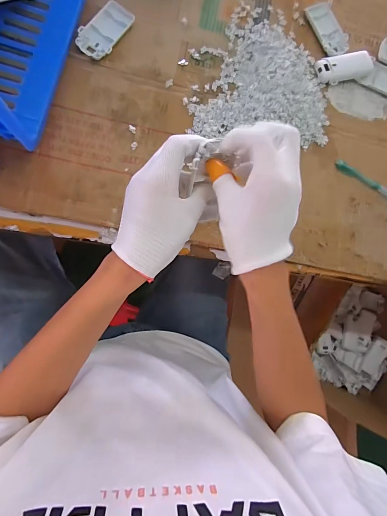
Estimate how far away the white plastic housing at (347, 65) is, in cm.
52.6
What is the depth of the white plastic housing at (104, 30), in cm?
46.8
